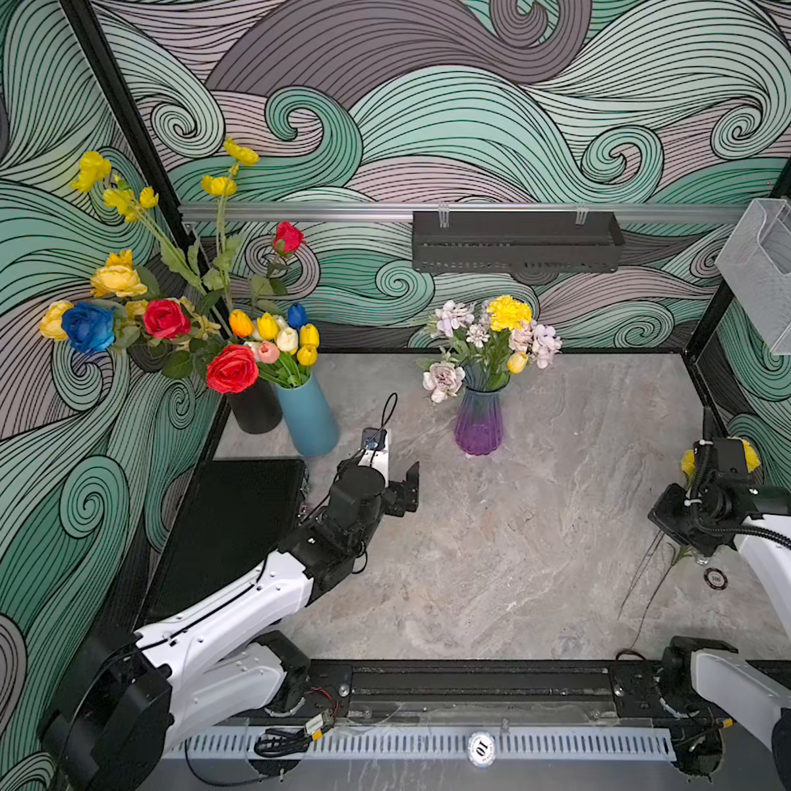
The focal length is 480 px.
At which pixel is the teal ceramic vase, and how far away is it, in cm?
(312, 421), 95.1 cm
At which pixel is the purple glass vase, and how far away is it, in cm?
(477, 434), 99.1 cm
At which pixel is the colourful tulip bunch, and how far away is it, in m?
(285, 347), 0.772 m
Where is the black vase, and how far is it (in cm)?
(262, 410), 104.4 cm
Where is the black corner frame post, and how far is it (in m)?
(703, 331), 1.214 m
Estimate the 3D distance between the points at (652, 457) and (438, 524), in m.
0.481
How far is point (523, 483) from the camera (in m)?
0.999
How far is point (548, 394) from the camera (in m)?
1.151
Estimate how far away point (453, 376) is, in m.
0.786
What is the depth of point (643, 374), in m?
1.193
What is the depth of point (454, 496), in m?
0.975
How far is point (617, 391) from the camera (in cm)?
115.4
